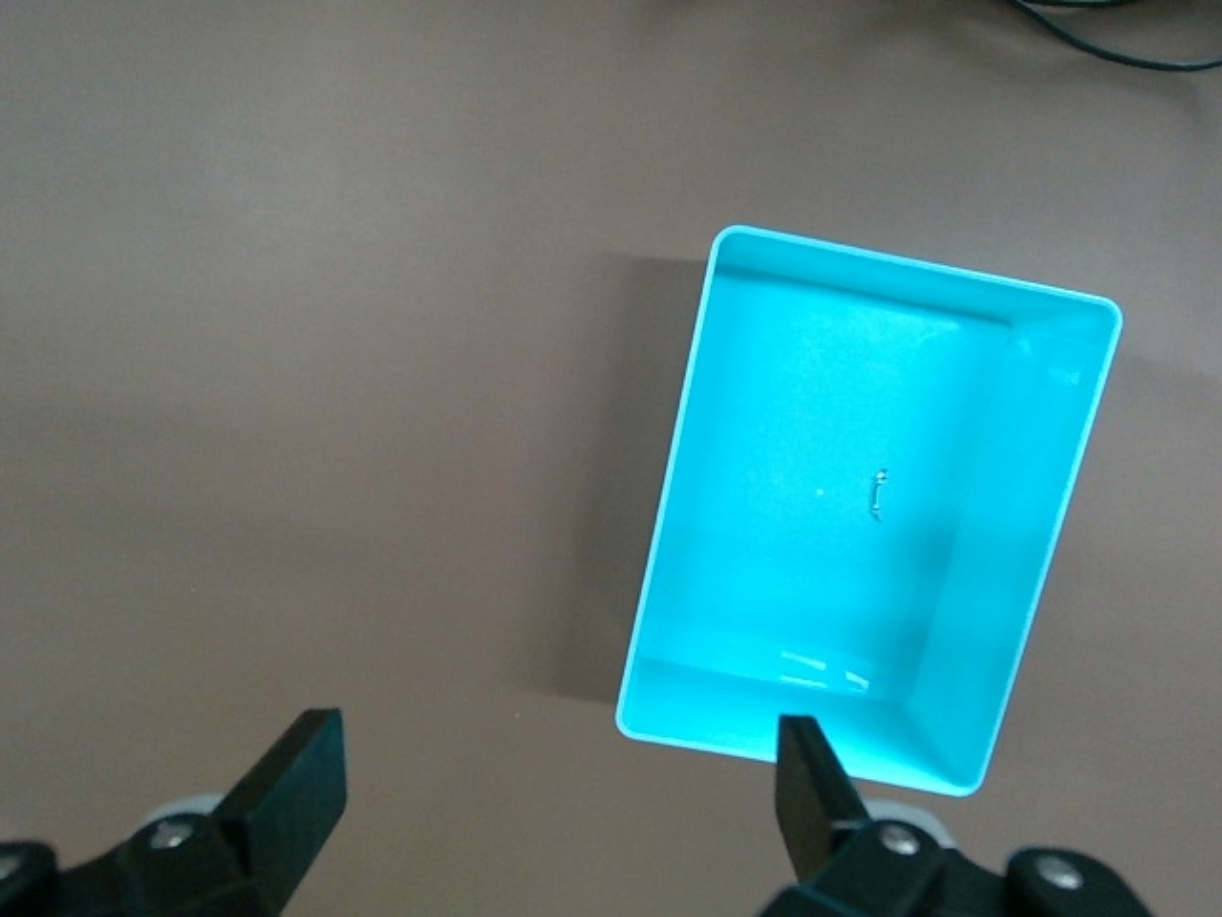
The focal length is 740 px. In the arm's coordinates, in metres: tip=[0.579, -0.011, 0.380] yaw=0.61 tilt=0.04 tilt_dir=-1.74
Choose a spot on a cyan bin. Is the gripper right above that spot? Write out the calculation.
Cyan bin: at (802, 423)
Where the gripper would land: (609, 467)
Offset right in the image ≈ 0.141 m
Offset up in the image ≈ 0.031 m
Image right, in the arm's axes = (cos(yaw), sin(yaw)) = (cos(0.61), sin(0.61)) = (0.820, 0.573)
Image up, in the arm's axes = (-sin(yaw), cos(yaw)) = (-0.573, 0.820)
Move = offset right × image right + offset up × image up = 0.141 × (0.820, 0.573) + 0.031 × (-0.573, 0.820) = (0.098, 0.106) m
Goal = tip + move = (0.579, -0.011) + (0.098, 0.106) = (0.677, 0.095) m
Length of the move = √(0.098² + 0.106²) = 0.144 m
Lined up (within 0.02 m)? 0.144 ≥ 0.02, so no
